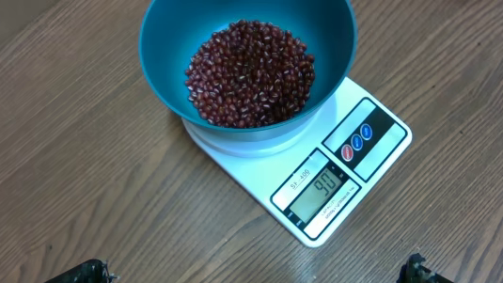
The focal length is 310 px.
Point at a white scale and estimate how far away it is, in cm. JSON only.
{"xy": [309, 170], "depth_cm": 28.1}
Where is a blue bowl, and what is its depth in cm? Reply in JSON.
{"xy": [180, 23], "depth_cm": 27.6}
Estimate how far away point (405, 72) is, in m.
0.328
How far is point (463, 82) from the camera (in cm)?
32.2
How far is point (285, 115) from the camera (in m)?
0.271
